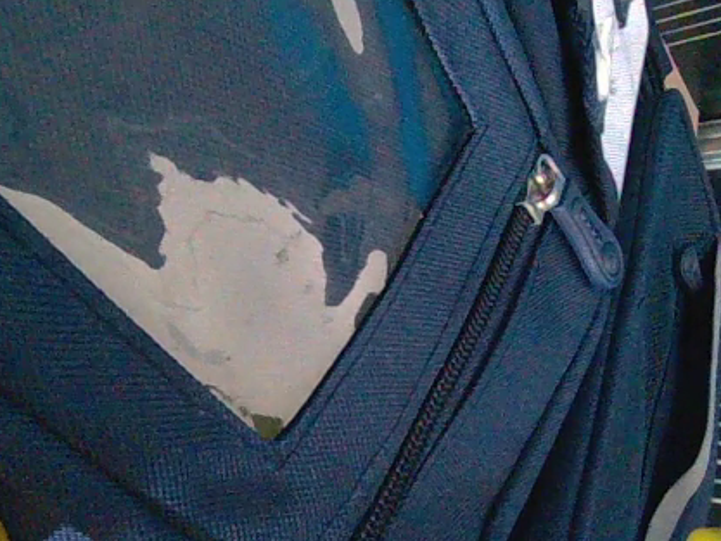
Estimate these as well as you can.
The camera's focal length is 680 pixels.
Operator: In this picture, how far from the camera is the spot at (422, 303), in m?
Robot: about 0.164 m
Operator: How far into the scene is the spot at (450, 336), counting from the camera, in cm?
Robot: about 16.9 cm
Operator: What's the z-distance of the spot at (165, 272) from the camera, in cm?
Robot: about 12.1 cm
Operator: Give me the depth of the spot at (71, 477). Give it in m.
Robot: about 0.097 m
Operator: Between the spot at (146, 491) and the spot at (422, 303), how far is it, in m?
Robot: about 0.080 m
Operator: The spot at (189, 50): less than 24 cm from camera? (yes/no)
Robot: yes
